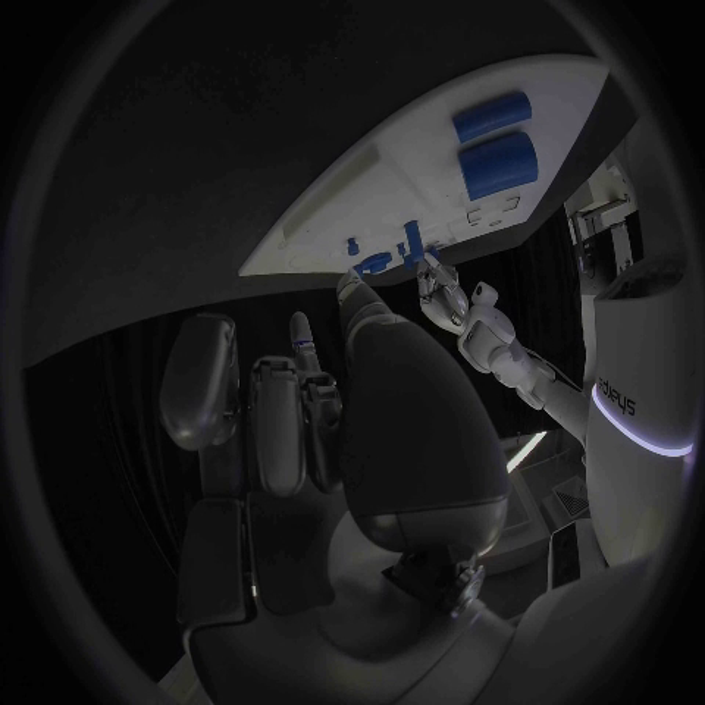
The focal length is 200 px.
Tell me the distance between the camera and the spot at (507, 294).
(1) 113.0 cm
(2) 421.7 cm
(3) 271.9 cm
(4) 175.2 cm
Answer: (1)
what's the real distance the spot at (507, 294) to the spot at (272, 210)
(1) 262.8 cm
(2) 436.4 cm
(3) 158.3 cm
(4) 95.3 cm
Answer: (3)
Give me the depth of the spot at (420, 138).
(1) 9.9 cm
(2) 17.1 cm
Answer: (1)
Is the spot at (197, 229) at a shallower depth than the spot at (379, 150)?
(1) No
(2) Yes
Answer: (1)
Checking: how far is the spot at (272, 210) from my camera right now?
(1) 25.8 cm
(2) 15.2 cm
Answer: (2)
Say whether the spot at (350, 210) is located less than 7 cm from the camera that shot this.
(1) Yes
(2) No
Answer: (2)
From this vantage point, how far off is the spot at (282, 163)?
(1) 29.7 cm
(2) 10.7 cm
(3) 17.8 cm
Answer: (2)
